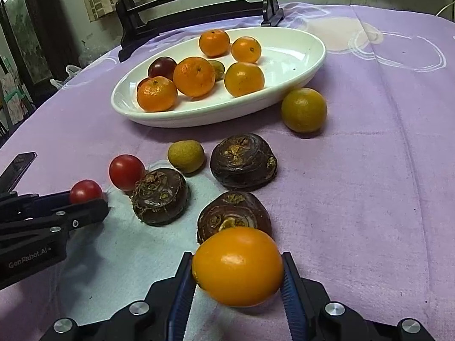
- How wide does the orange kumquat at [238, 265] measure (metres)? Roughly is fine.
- Approximately 0.04 m.
